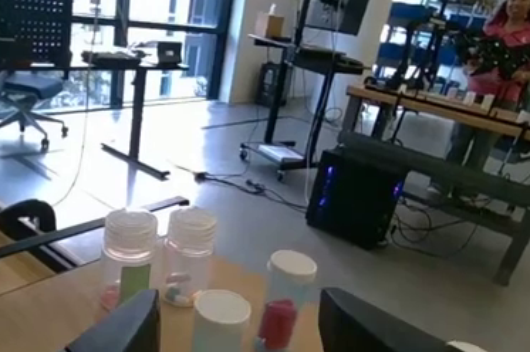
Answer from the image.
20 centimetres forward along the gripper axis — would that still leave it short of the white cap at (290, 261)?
no

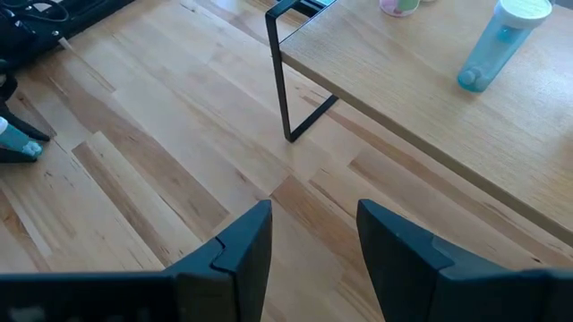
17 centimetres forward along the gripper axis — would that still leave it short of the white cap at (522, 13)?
no

